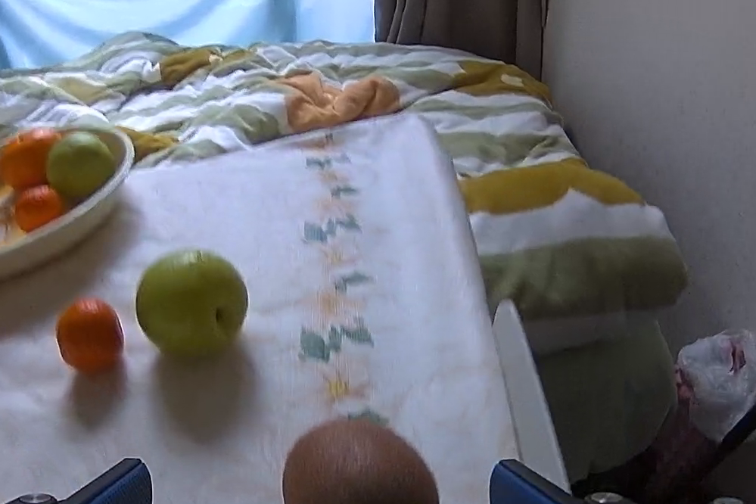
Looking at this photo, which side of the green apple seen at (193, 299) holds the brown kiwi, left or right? right
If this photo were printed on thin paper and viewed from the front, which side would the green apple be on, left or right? left
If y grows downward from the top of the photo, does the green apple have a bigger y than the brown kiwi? no
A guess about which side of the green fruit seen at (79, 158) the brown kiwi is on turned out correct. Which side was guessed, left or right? right
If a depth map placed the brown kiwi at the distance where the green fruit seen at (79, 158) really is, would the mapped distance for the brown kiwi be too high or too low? too high
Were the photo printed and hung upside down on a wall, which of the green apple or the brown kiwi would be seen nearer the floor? the green apple
